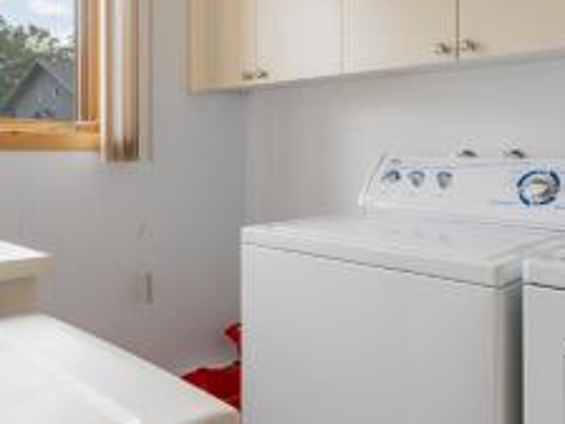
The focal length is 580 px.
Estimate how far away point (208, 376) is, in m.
2.35
